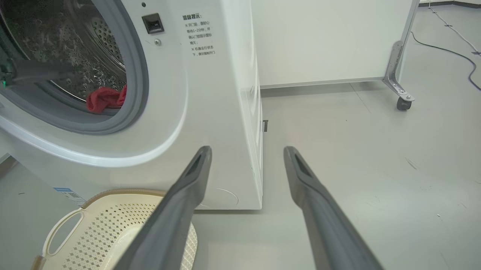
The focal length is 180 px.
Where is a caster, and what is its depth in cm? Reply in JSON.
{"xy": [403, 103], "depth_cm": 69.5}
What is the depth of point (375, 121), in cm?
69.1
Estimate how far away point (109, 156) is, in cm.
39.4
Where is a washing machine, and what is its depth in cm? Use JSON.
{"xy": [211, 112], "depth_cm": 28.5}
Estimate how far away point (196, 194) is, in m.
0.083
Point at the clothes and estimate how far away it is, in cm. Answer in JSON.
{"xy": [105, 99], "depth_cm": 39.8}
